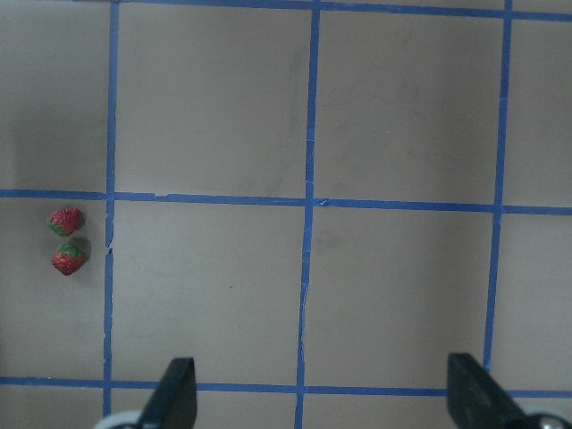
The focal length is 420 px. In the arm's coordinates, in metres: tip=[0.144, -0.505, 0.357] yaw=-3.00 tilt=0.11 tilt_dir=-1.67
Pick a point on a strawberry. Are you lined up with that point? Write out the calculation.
Strawberry: pixel (64, 221)
Where the gripper would land: (292, 264)
Offset right in the picture ~ -0.264 m
Offset up in the picture ~ 0.059 m
Picture right, in the arm's axes = (cos(yaw), sin(yaw)) = (cos(-3.00), sin(-3.00)) = (-0.990, -0.141)
Picture up, in the arm's axes = (-sin(yaw), cos(yaw)) = (0.141, -0.990)
Move = offset right * picture right + offset up * picture up = -0.264 * (-0.990, -0.141) + 0.059 * (0.141, -0.990) = (0.270, -0.021) m
Target = tip + move = (0.144, -0.505) + (0.270, -0.021) = (0.414, -0.526) m
Length of the move = sqrt(0.270**2 + (-0.021)**2) = 0.271 m
Lined up (within 0.02 m)? 0.271 >= 0.02, so no
